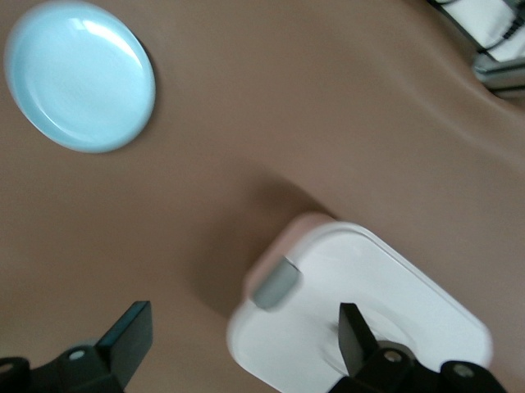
Relative to the hand, does the light blue plate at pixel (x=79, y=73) fall on the left or right? Left.
remaining TCP advance to the light blue plate? Report lengths in inches. 11.3 inches.
